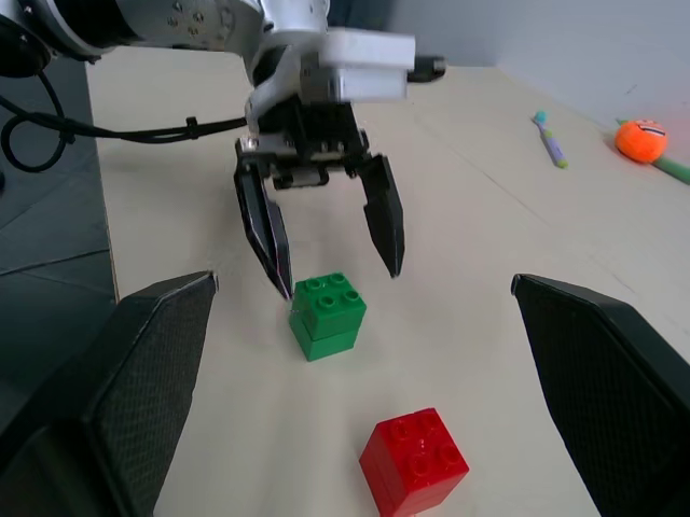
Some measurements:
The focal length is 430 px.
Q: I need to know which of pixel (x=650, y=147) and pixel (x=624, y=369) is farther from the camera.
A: pixel (x=650, y=147)
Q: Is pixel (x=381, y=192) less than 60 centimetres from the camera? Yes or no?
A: Yes.
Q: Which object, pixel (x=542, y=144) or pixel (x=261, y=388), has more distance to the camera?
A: pixel (x=542, y=144)
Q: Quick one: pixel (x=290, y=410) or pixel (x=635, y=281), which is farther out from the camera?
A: pixel (x=635, y=281)
